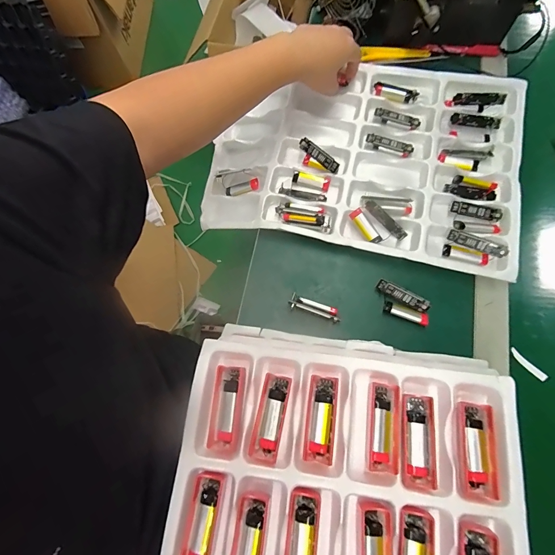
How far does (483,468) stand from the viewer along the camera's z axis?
30.2cm

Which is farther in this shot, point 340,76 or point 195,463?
point 340,76

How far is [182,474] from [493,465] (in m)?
0.292

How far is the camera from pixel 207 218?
50.4cm

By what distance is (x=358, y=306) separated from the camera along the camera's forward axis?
428 millimetres

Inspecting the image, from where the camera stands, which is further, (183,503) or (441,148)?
(441,148)

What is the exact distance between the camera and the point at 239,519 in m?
0.304

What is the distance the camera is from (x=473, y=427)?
31.5 cm

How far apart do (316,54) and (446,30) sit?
0.276 metres

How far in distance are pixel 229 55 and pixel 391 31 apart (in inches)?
13.01

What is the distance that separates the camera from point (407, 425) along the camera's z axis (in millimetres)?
321

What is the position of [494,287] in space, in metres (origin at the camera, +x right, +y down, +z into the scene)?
(0.281, 0.013, 0.421)

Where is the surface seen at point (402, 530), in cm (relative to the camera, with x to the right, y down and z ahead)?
(11.1, 22.6, 29.3)

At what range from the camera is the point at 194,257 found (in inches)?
51.07

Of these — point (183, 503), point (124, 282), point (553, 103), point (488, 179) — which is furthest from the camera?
point (124, 282)

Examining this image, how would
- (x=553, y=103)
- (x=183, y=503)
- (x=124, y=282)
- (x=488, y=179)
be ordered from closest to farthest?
(x=183, y=503)
(x=488, y=179)
(x=553, y=103)
(x=124, y=282)

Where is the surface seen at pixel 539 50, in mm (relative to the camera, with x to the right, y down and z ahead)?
(418, -362, 515)

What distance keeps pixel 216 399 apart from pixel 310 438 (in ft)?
0.333

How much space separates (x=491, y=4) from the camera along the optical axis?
0.485 meters

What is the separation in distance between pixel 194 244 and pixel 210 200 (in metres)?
0.815

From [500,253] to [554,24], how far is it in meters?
0.422

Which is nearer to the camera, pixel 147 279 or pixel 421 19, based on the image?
pixel 421 19

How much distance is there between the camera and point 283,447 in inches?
13.24
